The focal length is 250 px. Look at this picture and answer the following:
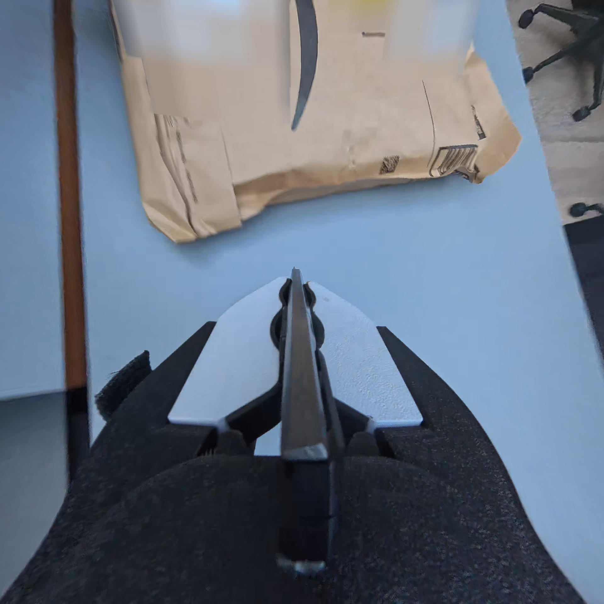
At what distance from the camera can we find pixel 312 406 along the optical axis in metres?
0.057

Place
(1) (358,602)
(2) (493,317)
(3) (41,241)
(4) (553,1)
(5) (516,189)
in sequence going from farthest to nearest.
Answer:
(4) (553,1) → (5) (516,189) → (2) (493,317) → (3) (41,241) → (1) (358,602)

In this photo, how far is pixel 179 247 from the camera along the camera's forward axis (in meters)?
0.259

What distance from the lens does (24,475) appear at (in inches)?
8.41

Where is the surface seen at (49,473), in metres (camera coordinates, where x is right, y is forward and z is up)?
(-0.216, 0.217, -0.147)

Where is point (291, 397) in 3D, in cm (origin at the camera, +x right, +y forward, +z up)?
(-0.2, 5.9, -2.2)

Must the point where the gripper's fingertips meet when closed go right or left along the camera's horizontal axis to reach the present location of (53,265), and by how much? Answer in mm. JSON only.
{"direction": "left", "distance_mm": 232}

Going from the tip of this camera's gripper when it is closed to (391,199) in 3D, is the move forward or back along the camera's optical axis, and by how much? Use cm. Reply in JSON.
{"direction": "forward", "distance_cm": 16.4}

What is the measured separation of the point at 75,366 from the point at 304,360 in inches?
10.52

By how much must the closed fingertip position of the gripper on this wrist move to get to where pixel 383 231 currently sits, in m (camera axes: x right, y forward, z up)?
(0.098, 0.156, 0.073)

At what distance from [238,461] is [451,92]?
38.6cm

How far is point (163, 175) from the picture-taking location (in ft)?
0.698

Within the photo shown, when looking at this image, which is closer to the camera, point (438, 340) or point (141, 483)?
point (141, 483)

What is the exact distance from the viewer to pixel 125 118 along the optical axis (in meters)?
0.267

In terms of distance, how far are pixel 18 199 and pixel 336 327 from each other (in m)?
0.336

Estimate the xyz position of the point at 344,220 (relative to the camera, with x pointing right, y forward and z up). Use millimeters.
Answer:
(50, 293, 94)

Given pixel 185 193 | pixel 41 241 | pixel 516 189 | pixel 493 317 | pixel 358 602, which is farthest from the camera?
pixel 516 189

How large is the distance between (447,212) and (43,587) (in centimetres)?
38.9

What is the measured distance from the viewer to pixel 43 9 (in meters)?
0.267

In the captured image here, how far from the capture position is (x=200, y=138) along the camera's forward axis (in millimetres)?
218

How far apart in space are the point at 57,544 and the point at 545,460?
0.424m

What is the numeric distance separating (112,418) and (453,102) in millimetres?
388

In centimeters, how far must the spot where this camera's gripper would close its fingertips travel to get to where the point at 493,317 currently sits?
28.5

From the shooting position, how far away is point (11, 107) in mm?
250

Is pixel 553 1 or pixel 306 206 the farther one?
pixel 553 1

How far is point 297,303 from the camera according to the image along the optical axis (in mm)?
102
